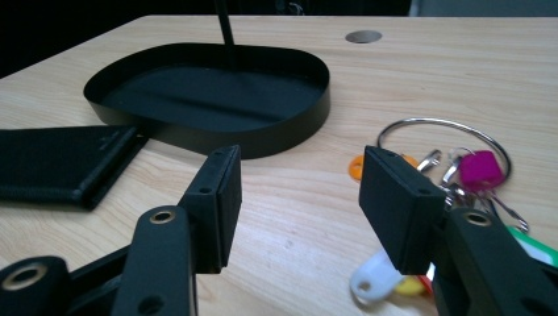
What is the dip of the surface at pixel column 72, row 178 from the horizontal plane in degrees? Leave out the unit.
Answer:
1
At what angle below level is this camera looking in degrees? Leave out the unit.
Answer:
41
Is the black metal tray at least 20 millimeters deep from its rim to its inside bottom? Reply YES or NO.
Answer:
YES
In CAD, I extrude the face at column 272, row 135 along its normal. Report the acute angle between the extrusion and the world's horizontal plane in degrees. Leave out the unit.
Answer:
2
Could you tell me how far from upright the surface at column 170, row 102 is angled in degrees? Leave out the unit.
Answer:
87
